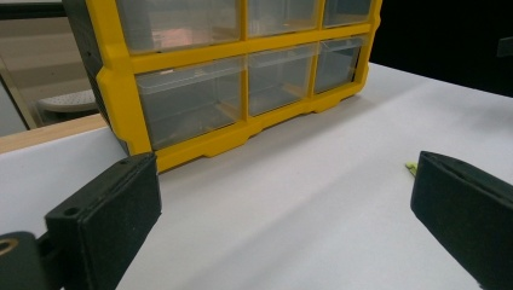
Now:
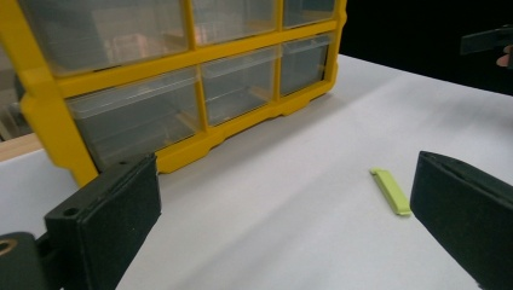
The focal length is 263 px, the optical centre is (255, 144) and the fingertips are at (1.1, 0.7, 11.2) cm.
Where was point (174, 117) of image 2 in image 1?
[214, 107]
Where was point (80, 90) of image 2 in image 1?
[148, 67]
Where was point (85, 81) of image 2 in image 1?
[152, 60]
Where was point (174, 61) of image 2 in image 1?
[227, 48]
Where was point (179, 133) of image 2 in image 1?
[220, 121]
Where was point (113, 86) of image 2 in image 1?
[173, 67]
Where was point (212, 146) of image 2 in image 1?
[250, 135]
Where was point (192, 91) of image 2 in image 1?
[238, 79]
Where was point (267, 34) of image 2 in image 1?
[308, 31]
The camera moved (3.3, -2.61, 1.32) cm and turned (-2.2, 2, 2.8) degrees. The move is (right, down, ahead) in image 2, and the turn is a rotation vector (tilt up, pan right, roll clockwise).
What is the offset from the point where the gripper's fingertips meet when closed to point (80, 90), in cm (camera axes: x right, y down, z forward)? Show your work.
Same point in image 1: (148, 67)
Lens distortion: small
With the camera's turn undone = (148, 67) rotated by (2.2, -2, -2.8) degrees = (132, 60)
Shift in x = 132 - 80 = 52 px
Pixels from centre = 132 - 255 = -123 px
Depth = (focal length · move right - pixels from centre · move ahead) / shift = (263 · 3.3 - (-123) · 1.32) / 52 = (867.9 - (-162.36)) / 52 = 1030.26 / 52 = 19.8 cm
Right of the camera ≈ -13.3 cm
Down from the camera ≈ -4.2 cm
Offset = (right, down, depth) - fingertips = (-13.3, -4.2, 19.8) - (1.1, 0.7, 11.2) = (-14.4, -4.9, 8.6) cm
Between the fingers? no
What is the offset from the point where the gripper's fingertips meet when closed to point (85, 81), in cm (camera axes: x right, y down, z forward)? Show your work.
Same point in image 1: (152, 60)
Lens distortion: small
With the camera's turn undone = (152, 60) rotated by (2.2, -2, -2.8) degrees = (135, 53)
Shift in x = 135 - 85 = 50 px
Pixels from centre = 135 - 255 = -120 px
Depth = (focal length · move right - pixels from centre · move ahead) / shift = (263 · 3.3 - (-120) · 1.32) / 50 = (867.9 - (-158.4)) / 50 = 1026.3 / 50 = 20.5 cm
Right of the camera ≈ -13.4 cm
Down from the camera ≈ -5.0 cm
Offset = (right, down, depth) - fingertips = (-13.4, -5.0, 20.5) - (1.1, 0.7, 11.2) = (-14.5, -5.7, 9.3) cm
Between the fingers? no
